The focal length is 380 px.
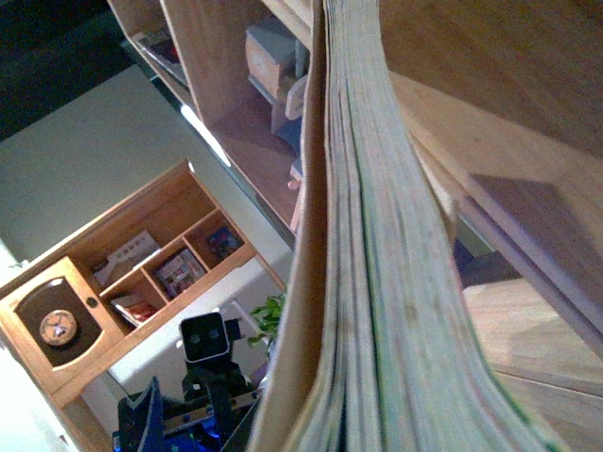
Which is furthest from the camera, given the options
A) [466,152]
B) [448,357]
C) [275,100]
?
[275,100]

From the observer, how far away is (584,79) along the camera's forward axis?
0.981 feet

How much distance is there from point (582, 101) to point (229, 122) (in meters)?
0.792

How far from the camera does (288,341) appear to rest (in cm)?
6.5

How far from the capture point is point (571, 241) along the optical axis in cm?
26.3

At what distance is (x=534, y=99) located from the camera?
290 mm

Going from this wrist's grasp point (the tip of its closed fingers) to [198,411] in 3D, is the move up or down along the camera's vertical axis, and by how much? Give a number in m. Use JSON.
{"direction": "down", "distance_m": 0.124}

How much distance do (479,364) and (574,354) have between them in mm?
374

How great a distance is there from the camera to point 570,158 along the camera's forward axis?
0.916 feet

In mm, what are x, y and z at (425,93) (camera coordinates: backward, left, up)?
(-286, -95, 105)

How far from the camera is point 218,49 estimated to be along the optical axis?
0.717m

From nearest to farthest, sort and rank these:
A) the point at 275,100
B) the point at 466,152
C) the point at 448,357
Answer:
the point at 448,357 → the point at 466,152 → the point at 275,100

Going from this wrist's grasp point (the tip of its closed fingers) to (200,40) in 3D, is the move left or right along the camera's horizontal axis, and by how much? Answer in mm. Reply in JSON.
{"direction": "left", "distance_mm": 190}

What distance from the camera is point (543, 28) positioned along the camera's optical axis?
309 mm

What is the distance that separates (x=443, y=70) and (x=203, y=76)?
0.591m

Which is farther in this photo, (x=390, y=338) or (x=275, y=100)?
(x=275, y=100)

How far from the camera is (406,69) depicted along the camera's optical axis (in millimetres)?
290

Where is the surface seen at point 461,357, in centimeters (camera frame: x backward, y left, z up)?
(-6.2, -2.6, -2.1)

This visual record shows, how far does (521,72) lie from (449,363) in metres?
0.316

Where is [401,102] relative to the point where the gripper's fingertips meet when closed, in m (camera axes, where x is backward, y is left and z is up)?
(-0.184, -0.068, 0.120)

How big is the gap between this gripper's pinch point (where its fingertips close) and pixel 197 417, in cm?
25.2

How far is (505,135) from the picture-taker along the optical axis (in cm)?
28.1

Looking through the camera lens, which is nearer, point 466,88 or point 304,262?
point 304,262

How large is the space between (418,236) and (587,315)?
10.69 inches

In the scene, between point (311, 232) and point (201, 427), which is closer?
point (311, 232)

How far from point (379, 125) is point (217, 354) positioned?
31.0cm

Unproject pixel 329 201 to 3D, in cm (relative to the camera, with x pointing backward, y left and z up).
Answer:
(-7.3, -0.5, 0.6)
